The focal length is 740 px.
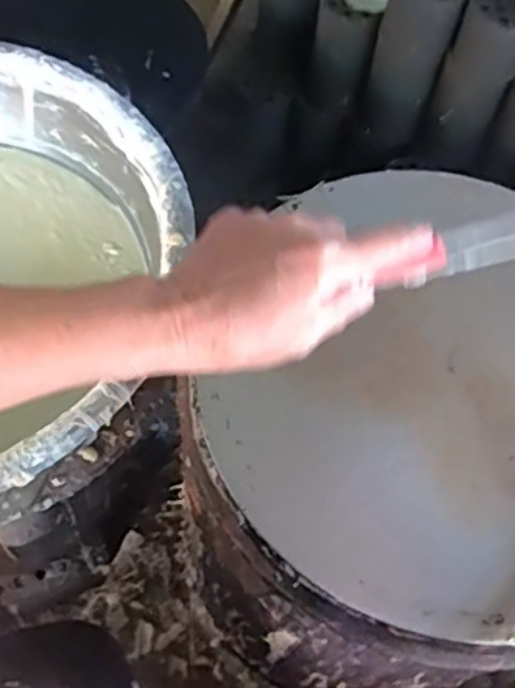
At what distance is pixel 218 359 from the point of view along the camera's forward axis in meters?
0.349

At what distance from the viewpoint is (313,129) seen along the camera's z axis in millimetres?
1231

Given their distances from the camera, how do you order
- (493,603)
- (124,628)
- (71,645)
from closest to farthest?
(493,603) < (71,645) < (124,628)

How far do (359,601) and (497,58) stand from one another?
2.597 ft

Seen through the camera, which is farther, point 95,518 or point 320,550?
point 95,518

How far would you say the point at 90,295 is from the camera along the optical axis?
0.340 m

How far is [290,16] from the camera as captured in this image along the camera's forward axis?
115.4 centimetres

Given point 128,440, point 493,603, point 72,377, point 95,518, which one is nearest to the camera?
point 72,377

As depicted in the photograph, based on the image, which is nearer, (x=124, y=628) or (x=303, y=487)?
(x=303, y=487)

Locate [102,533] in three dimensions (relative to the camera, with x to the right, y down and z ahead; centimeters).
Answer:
(-25.5, 31.0, 123.3)

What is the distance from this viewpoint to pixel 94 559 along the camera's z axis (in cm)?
114.5

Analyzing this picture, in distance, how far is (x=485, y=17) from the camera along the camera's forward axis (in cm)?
94.4

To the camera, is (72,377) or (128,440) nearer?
(72,377)

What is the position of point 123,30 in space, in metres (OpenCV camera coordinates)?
(-0.193, -0.450, 1.058)

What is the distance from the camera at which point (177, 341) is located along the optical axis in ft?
1.107

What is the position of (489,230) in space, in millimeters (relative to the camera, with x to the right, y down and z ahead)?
(133, -65, 423)

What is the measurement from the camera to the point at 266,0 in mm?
1175

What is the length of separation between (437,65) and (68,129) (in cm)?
51.6

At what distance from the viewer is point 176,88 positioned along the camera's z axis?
1.061 metres

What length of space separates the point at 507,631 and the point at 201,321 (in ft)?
0.957

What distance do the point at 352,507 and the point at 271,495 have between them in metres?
0.055

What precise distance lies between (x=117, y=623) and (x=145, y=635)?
0.045 meters

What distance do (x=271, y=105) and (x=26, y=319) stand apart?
1.036m
